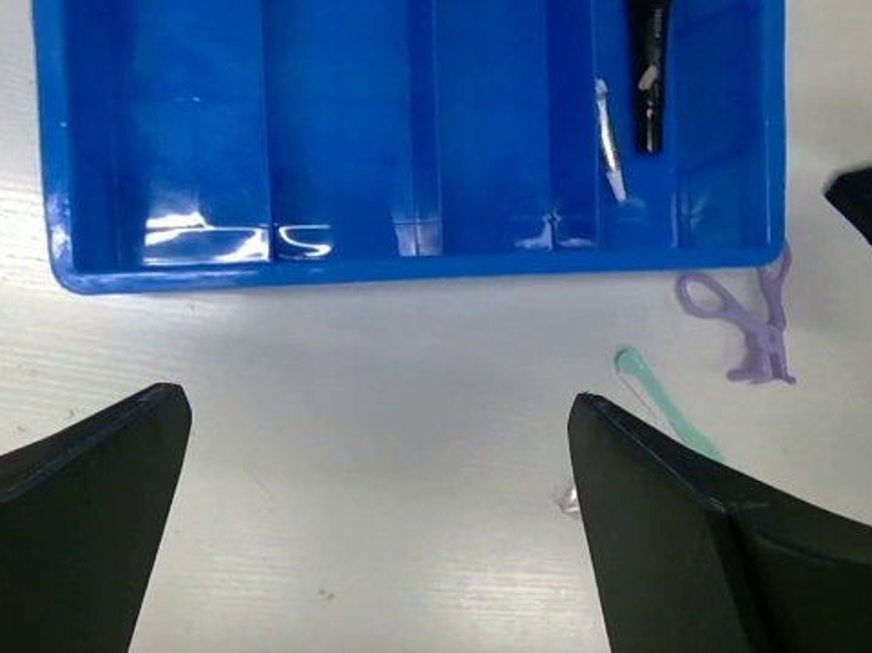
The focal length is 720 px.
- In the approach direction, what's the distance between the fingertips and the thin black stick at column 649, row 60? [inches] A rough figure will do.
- 12 in
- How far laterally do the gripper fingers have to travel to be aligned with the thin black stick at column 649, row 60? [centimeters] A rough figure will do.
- right 15 cm
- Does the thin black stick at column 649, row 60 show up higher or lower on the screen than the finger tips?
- higher
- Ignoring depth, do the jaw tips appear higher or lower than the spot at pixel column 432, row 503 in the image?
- higher
